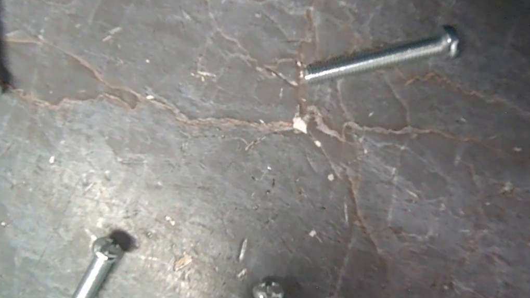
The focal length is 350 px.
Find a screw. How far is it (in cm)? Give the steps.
Position in the image: (434, 47)
Edge pixels: (305, 68), (458, 39)
Span in pixels = sqrt((458 - 305)**2 + (68 - 39)**2) = 156 px
Physical span ~ 4.4 cm
Depth = focal length * physical span / span in pixels = 350 * 4.4 / 156 = 9.9 cm
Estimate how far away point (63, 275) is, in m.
0.115
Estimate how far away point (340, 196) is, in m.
0.109
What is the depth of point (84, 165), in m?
0.114
